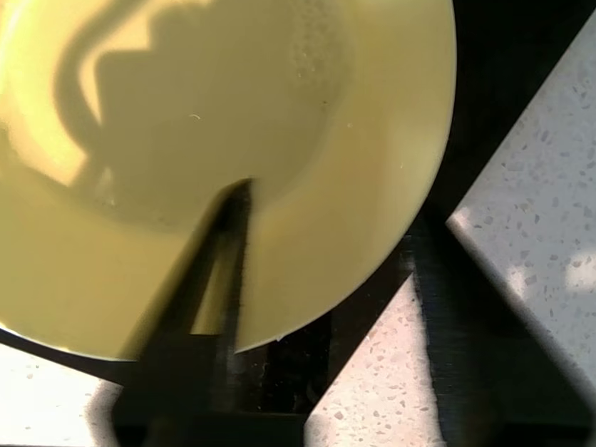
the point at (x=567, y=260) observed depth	180 mm
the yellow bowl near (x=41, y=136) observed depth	143 mm
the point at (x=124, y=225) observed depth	154 mm
